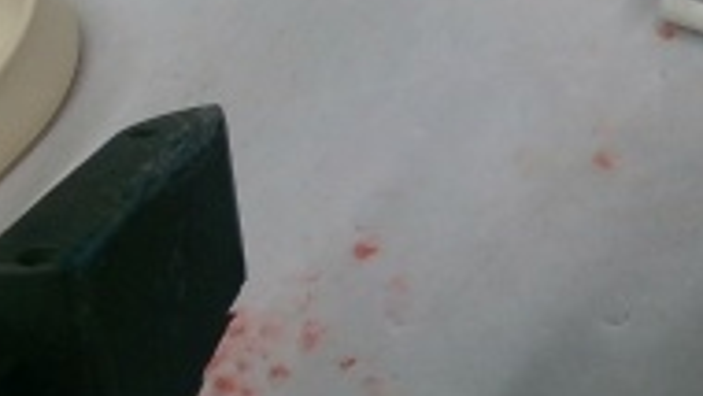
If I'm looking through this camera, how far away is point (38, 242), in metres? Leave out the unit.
0.077
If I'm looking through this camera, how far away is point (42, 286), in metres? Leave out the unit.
0.073
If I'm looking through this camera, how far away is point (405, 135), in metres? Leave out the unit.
0.157
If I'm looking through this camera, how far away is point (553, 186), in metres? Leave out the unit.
0.138
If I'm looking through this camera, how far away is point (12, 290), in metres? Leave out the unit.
0.073
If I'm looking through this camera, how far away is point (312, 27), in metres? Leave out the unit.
0.184
